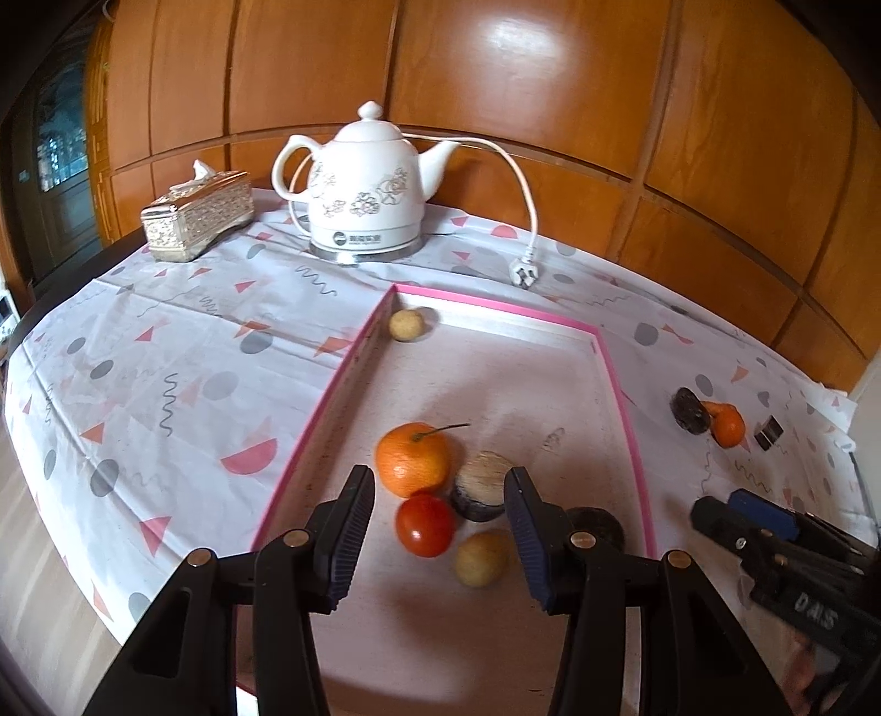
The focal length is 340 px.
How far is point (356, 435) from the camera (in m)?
0.200
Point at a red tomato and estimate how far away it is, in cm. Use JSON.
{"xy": [423, 520], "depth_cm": 14.2}
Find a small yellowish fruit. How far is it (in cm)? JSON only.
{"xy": [405, 324], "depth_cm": 25.9}
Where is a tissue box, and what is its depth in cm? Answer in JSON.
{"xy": [185, 220], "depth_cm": 33.2}
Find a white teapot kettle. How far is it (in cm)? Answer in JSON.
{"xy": [371, 185], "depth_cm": 31.5}
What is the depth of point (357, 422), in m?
0.208
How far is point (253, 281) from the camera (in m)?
0.328
